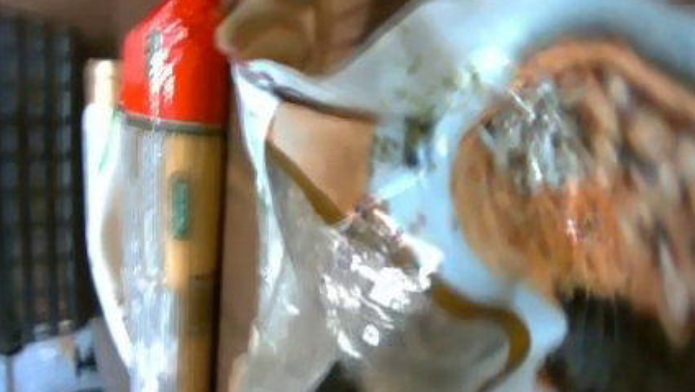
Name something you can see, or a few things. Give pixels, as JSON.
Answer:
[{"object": "bag", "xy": [569, 212]}]

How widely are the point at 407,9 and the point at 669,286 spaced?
92 mm

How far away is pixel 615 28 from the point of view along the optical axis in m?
0.085

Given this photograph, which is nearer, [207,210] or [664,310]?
[664,310]

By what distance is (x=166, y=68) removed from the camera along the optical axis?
0.249m

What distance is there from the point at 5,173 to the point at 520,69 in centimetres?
59.6

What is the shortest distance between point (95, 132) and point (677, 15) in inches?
12.48

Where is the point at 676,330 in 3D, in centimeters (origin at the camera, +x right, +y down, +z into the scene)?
(5.2, 2.1, 7.9)

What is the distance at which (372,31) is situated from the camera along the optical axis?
151 millimetres

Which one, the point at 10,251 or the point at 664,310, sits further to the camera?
the point at 10,251

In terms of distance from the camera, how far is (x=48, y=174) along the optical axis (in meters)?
0.589

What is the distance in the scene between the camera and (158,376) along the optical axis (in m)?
0.285

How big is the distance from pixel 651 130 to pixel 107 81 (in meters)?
0.308

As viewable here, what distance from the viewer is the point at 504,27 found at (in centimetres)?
10.3

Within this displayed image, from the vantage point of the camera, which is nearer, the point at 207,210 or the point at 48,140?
the point at 207,210

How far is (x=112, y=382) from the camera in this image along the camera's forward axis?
70.4cm

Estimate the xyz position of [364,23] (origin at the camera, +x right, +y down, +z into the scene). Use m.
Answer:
(0.005, -0.050, 0.155)

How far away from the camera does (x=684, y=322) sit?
7.7cm
